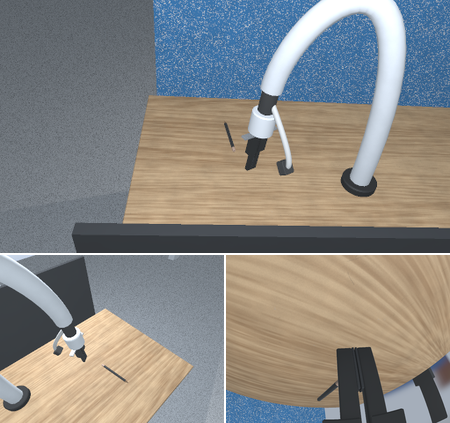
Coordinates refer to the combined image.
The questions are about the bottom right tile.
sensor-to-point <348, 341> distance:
10.7 cm
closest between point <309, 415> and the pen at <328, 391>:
the pen at <328, 391>
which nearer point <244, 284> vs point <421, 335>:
point <244, 284>
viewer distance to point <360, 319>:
8.9 cm
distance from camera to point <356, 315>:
8.5 cm
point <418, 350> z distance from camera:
14.9 cm
